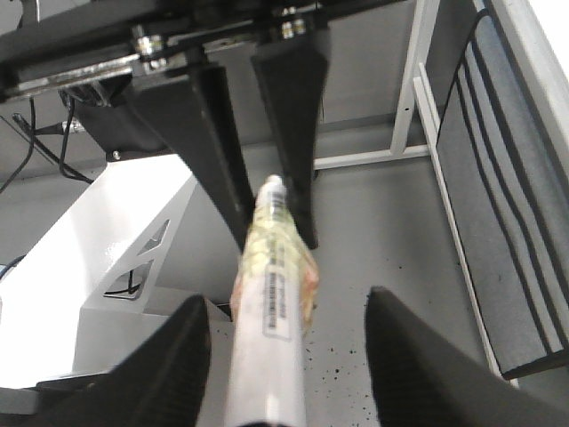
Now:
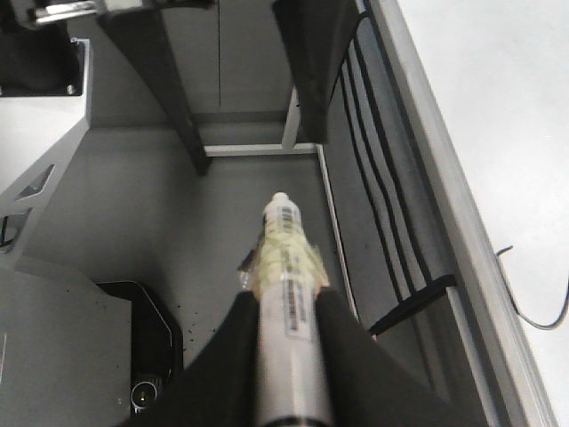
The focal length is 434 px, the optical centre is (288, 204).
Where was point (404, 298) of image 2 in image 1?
[554, 350]
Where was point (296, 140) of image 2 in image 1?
[406, 144]
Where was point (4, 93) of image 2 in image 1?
[121, 157]
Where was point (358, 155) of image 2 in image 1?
[484, 174]
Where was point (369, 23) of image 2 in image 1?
[490, 23]
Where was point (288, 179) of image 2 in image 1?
[399, 188]
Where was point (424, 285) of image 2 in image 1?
out of view
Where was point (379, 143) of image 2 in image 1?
[510, 164]
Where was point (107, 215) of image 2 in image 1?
[224, 234]
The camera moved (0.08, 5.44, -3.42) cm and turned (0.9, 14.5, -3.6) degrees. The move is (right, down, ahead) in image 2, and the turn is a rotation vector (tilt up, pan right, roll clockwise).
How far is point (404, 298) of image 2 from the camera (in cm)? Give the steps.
Same point in image 1: (554, 350)
Lens distortion: small
With the camera's turn undone = (554, 350) rotated by (-0.9, -14.5, 3.6) degrees = (413, 353)
Disparity in y = 353 - 298 = 55 px
Pixels from centre = 353 - 204 = 149 px
Depth = (focal length * move down - pixels from centre * move ahead) / disparity = (434 * 5.44 - 149 * (-3.42)) / 55 = (2360.96 - (-509.58)) / 55 = 2870.54 / 55 = 52.2 cm
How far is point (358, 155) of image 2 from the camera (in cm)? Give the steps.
Same point in image 1: (484, 174)
Lens distortion: small
With the camera's turn undone = (484, 174) rotated by (-0.9, -14.5, 3.6) degrees = (364, 191)
Disparity in y = 191 - 155 = 36 px
Pixels from centre = 191 - 204 = -13 px
Depth = (focal length * move down - pixels from centre * move ahead) / disparity = (434 * 5.44 - (-13) * (-3.42)) / 36 = (2360.96 - 44.46) / 36 = 2316.5 / 36 = 64.3 cm
